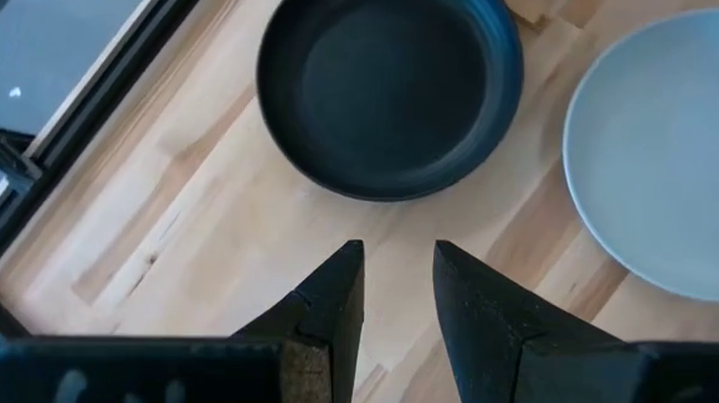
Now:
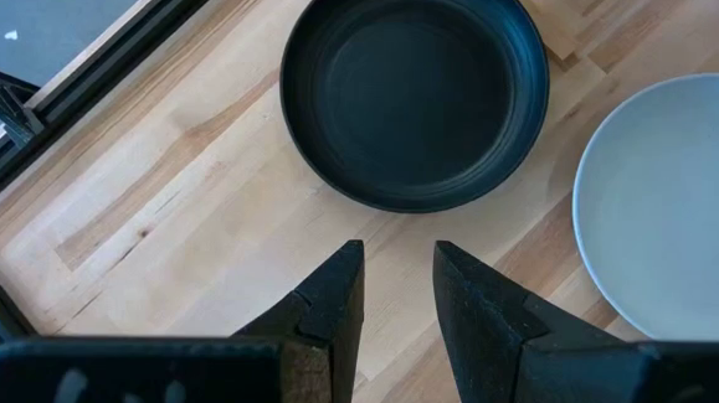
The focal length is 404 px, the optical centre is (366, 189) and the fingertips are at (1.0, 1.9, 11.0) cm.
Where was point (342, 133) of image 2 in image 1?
[325, 133]
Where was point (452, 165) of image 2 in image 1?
[439, 147]
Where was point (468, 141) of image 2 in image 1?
[452, 120]
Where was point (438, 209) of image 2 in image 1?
[432, 191]
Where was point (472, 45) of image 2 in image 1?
[440, 24]
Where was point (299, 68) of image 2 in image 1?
[274, 77]
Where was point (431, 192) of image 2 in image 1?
[422, 177]
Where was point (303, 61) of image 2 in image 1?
[276, 69]
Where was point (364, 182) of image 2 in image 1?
[354, 178]
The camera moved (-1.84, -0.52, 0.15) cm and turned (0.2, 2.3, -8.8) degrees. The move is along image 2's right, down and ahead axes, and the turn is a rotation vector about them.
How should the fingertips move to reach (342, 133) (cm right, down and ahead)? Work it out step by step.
Match in image 1: (325, 133)
Lens distortion: small
Corrected for the turn = (325, 133) rotated by (-0.2, -2.3, 8.8) degrees = (318, 127)
Disparity in x = 318 − 342 = -24 px
Pixels from centre = 318 − 366 = -48 px
Depth = (focal length × move right − pixels from centre × move ahead) / disparity = (404 × (-1.84) − (-48) × 0.15) / (-24) = (-743.36 − (-7.2)) / (-24) = -736.16 / (-24) = 30.7 cm
Right of the camera = (x − centre x) × depth / focal length = (342 − 366) × 30.7 / 404 = -1.8 cm
Down from the camera = (y − centre y) × depth / focal length = (133 − 189) × 30.7 / 404 = -4.3 cm
Offset = (right, down, depth) − fingertips = (-1.8, -4.3, 30.7) − (1.0, 1.9, 11.0) = (-2.8, -6.2, 19.7) cm
Between the fingers? no
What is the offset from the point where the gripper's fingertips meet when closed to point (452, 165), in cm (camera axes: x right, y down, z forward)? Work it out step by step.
Match in image 1: (439, 147)
Lens distortion: small
Corrected for the turn = (439, 147) rotated by (-0.2, -2.3, 8.8) degrees = (428, 159)
Disparity in x = 428 − 452 = -24 px
Pixels from centre = 428 − 366 = 62 px
Depth = (focal length × move right − pixels from centre × move ahead) / disparity = (404 × (-1.84) − 62 × 0.15) / (-24) = (-743.36 − 9.3) / (-24) = -752.66 / (-24) = 31.4 cm
Right of the camera = (x − centre x) × depth / focal length = (452 − 366) × 31.4 / 404 = 6.7 cm
Down from the camera = (y − centre y) × depth / focal length = (165 − 189) × 31.4 / 404 = -1.9 cm
Offset = (right, down, depth) − fingertips = (6.7, -1.9, 31.4) − (1.0, 1.9, 11.0) = (5.7, -3.8, 20.4) cm
Between the fingers? no
